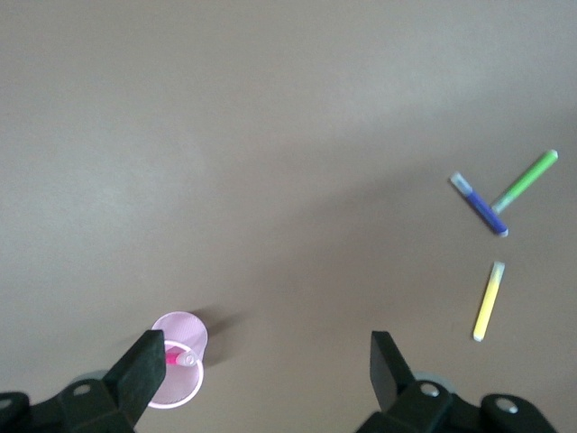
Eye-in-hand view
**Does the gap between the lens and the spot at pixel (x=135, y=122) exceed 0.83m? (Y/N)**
N.

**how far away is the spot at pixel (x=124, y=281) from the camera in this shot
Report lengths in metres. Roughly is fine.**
Roughly 0.49m from the viewpoint.

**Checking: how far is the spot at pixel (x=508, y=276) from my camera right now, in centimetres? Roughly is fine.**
Somewhere near 58cm.

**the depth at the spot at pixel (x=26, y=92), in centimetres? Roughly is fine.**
44cm or so.

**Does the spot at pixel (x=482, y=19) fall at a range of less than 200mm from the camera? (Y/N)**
N.

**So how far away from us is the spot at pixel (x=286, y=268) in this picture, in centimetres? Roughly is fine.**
52cm or so.

